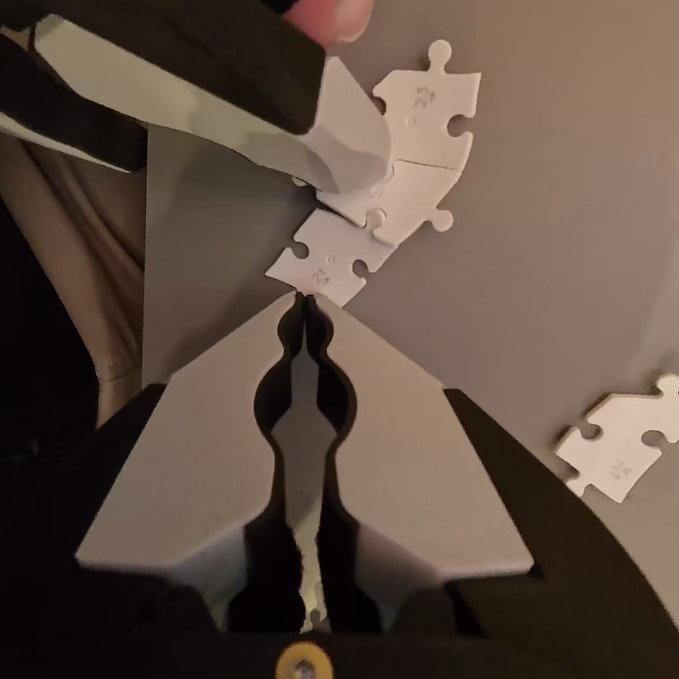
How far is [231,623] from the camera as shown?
18.4 centimetres

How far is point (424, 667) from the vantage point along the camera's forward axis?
51 mm

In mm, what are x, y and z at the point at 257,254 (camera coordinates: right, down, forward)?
(-27, -28, 155)

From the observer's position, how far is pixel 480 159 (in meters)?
0.134

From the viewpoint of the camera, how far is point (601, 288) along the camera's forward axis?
0.446 ft

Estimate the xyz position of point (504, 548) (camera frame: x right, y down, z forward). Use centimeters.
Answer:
(2.2, 2.9, 6.8)

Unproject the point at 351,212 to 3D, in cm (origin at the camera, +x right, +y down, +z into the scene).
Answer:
(0.3, -3.8, 14.2)

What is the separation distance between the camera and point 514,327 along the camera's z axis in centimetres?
14.3

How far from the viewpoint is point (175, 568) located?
0.062 m

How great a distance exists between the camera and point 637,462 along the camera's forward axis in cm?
14.4

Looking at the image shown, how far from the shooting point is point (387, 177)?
0.455 feet

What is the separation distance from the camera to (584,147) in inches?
5.06
